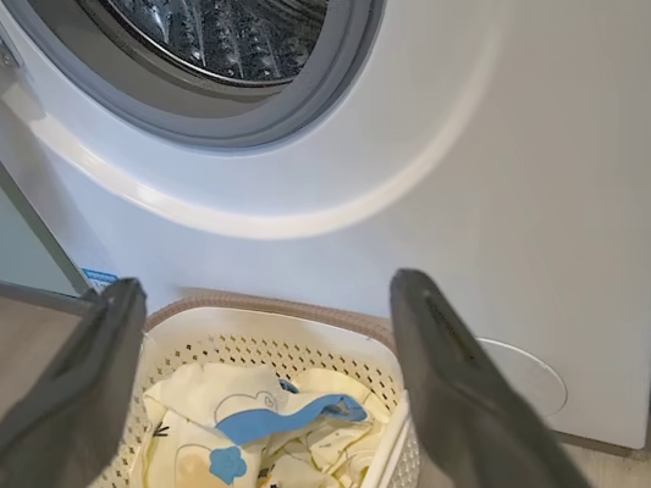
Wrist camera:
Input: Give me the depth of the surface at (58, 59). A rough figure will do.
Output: It's 47 centimeters away.
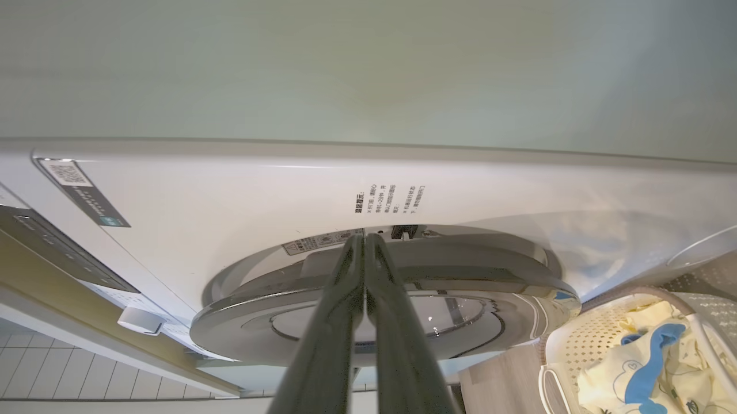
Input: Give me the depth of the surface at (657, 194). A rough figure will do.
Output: It's 20 centimeters away.
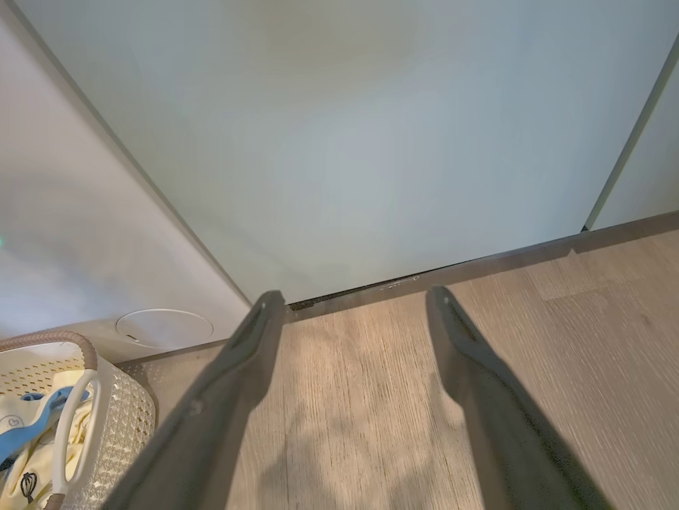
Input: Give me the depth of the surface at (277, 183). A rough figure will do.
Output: It's 28 centimeters away.
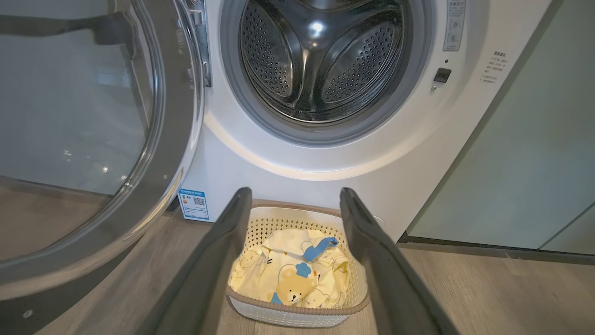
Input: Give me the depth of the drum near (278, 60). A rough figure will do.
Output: It's 38 centimeters away.
